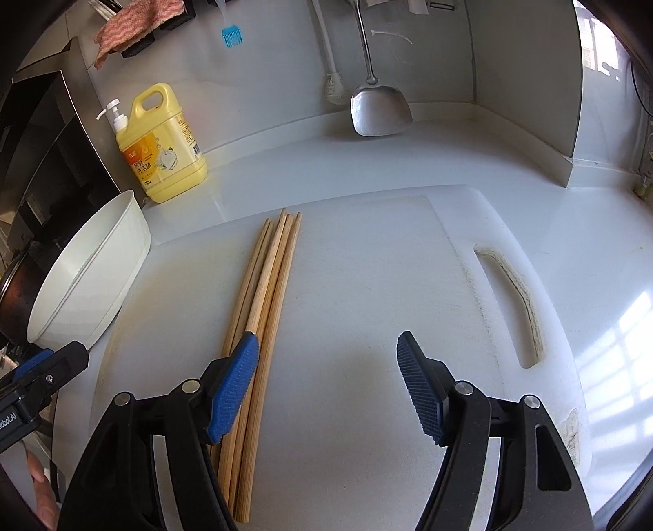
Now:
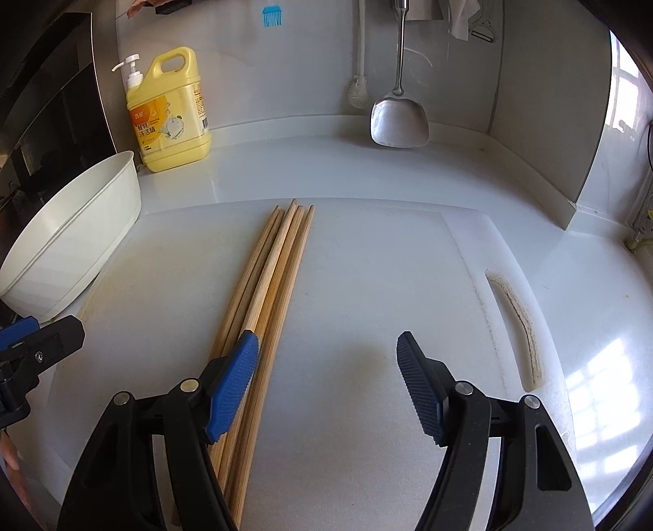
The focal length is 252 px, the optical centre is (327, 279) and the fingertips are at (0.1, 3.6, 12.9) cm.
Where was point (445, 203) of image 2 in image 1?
[432, 183]
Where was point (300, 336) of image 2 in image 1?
[295, 336]
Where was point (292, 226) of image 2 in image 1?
[283, 235]
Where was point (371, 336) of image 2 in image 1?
[365, 331]
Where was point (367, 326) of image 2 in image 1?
[359, 320]
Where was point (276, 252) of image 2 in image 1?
[270, 261]
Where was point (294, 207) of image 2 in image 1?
[284, 216]
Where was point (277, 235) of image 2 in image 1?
[270, 246]
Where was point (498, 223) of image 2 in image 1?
[490, 194]
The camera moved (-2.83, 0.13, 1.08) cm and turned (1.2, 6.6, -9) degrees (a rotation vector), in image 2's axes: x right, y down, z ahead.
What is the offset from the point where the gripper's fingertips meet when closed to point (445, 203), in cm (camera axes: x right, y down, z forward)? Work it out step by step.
Match in image 1: (432, 183)
Lens distortion: large, but it mostly cancels out here
Corrected for the turn = (432, 183) rotated by (-1.2, -6.6, 9) degrees = (411, 207)
Shift in x = 411 − 445 = -34 px
Pixels from centre = 411 − 327 = 84 px
Depth = (focal length × move right − pixels from centre × move ahead) ÷ shift = (252 × (-2.83) − 84 × 1.08) ÷ (-34) = (-713.16 − 90.72) ÷ (-34) = -803.88 ÷ (-34) = 23.6 cm
Right of the camera ≈ 12.3 cm
Down from the camera ≈ -8.0 cm
From the fingertips = (right, down, depth) − fingertips = (12.3, -8.0, 23.6) − (0.1, 3.6, 12.9) = (12.2, -11.6, 10.7) cm
If I closed now, would that point be between the fingertips? no
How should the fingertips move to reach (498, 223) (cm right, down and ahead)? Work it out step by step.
Match in image 1: (490, 194)
Lens distortion: large, but it mostly cancels out here
Corrected for the turn = (490, 194) rotated by (-1.2, -6.6, 9) degrees = (461, 228)
Shift in x = 461 − 498 = -37 px
Pixels from centre = 461 − 327 = 134 px
Depth = (focal length × move right − pixels from centre × move ahead) ÷ shift = (252 × (-2.83) − 134 × 1.08) ÷ (-37) = (-713.16 − 144.72) ÷ (-37) = -857.88 ÷ (-37) = 23.2 cm
Right of the camera ≈ 19.3 cm
Down from the camera ≈ -6.3 cm
From the fingertips = (right, down, depth) − fingertips = (19.3, -6.3, 23.2) − (0.1, 3.6, 12.9) = (19.2, -9.9, 10.3) cm
If I closed now, would that point be between the fingertips? no
